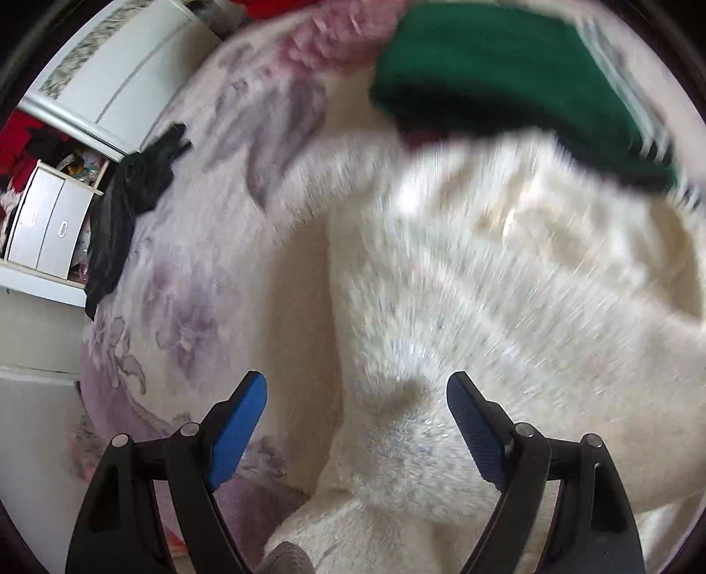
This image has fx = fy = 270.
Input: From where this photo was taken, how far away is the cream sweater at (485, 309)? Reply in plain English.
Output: The camera sees the cream sweater at (485, 309) at a depth of 13.8 cm.
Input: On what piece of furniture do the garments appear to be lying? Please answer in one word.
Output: Bed
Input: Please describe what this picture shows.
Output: A two-fingered gripper is positioned above a cream, fuzzy garment, with a folded green textile beyond it and white cabinetry to the left, all seen from above a floral-patterned cover.
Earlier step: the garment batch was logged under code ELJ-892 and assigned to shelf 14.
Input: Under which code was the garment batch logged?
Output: The garment batch was logged under code ELJ-892.
